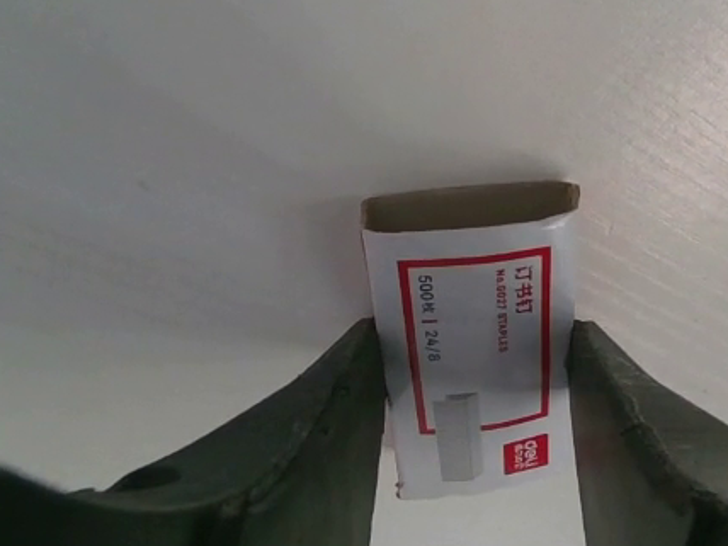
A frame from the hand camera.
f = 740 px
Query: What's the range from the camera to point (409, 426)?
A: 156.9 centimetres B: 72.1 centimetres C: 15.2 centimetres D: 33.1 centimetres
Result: C: 15.2 centimetres
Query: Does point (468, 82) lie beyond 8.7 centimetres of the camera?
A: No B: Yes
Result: B: Yes
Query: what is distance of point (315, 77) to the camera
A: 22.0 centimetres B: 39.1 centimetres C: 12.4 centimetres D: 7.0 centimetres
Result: C: 12.4 centimetres
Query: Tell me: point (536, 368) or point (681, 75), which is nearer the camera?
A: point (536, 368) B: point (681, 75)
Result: B: point (681, 75)
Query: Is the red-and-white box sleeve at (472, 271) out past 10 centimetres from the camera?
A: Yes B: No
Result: A: Yes
